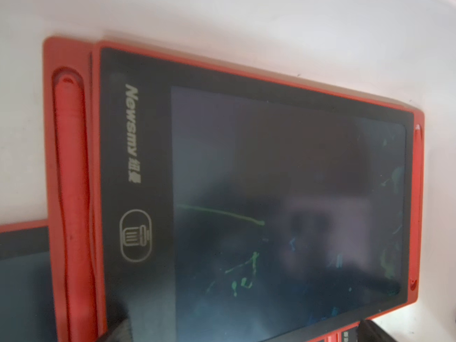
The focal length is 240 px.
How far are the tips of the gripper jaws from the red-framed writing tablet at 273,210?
5.7 centimetres
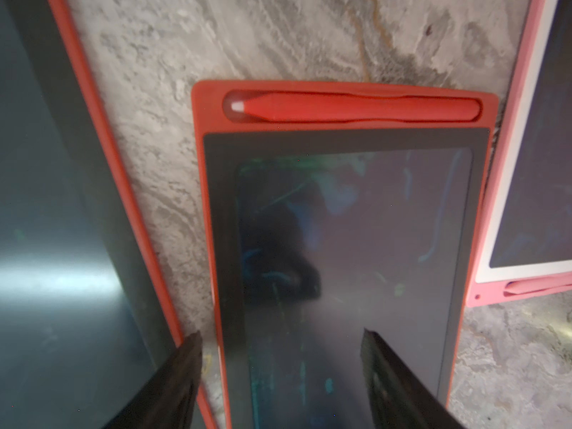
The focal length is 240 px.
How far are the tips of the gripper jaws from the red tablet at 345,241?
5.0 centimetres
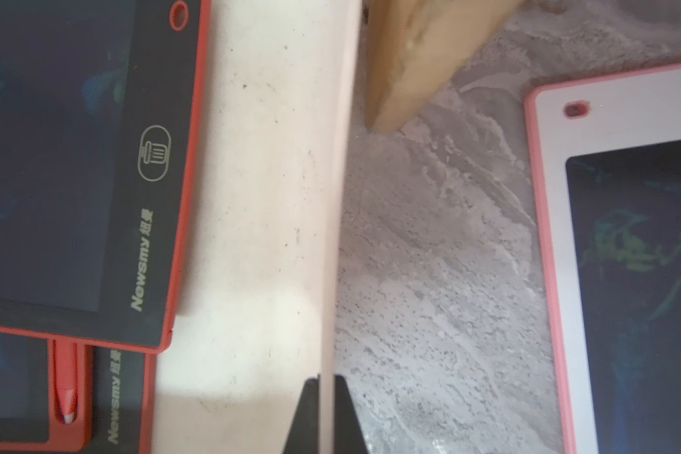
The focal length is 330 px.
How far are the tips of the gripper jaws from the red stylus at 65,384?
11.1 centimetres
